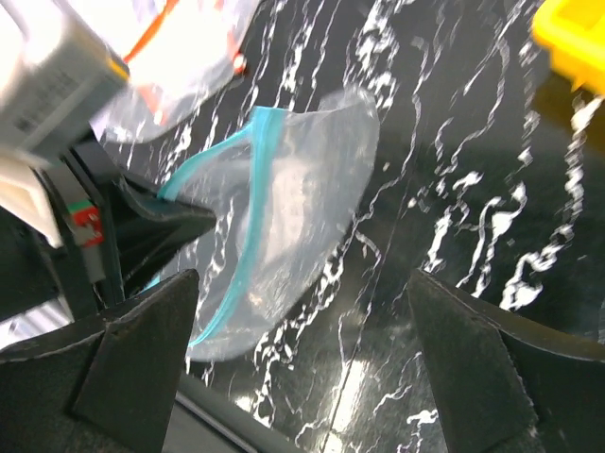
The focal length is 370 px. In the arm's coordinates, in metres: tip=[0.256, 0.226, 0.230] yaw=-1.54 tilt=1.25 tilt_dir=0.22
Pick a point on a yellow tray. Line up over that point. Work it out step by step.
Yellow tray: pixel (561, 28)
Spot straight below the gripper: (427, 319)
Offset right in the image ≈ 0.135 m
Offset up in the image ≈ 0.194 m
Image right, in the arm's axes = (cos(yaw), sin(yaw)) = (cos(-1.54), sin(-1.54)) = (0.031, -1.000)
Image up, in the arm's axes = (-sin(yaw), cos(yaw)) = (1.000, 0.031)
Move = offset right × image right + offset up × image up = 0.135 × (0.031, -1.000) + 0.194 × (1.000, 0.031) = (0.198, -0.129) m
New position = tip + move = (0.256, 0.226) + (0.198, -0.129) = (0.454, 0.097) m
Distance to move = √(0.198² + (-0.129)²) = 0.236 m
Lined up before the move (within 0.02 m)? 0.236 ≥ 0.02, so no
